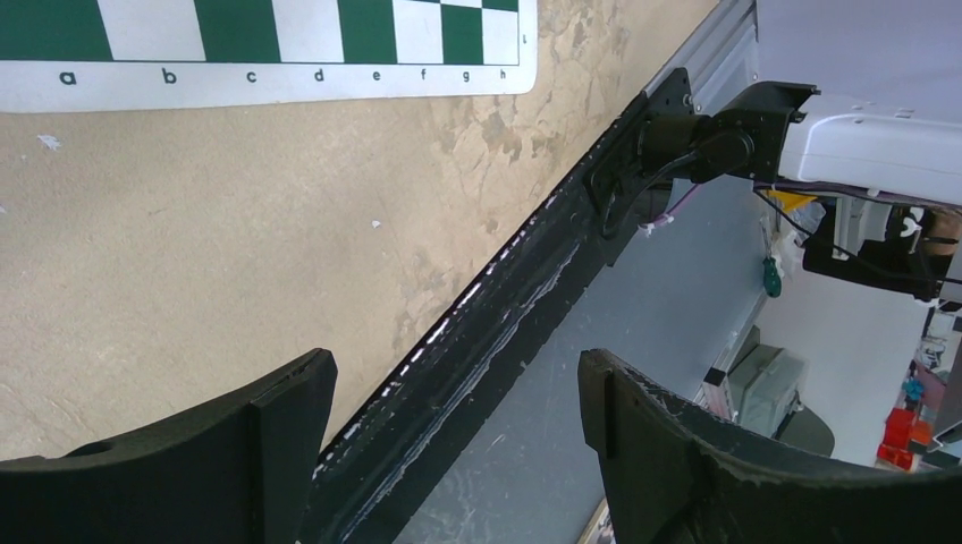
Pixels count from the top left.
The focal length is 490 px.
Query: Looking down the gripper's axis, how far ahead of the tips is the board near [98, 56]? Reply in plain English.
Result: The approach-axis offset between the TCP and the board near [98, 56] is 13.0 cm.
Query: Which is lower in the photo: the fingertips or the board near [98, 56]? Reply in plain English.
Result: In the photo, the fingertips appear lower than the board near [98, 56].
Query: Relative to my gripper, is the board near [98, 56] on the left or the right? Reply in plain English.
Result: To center on the board near [98, 56], the arm must translate left.
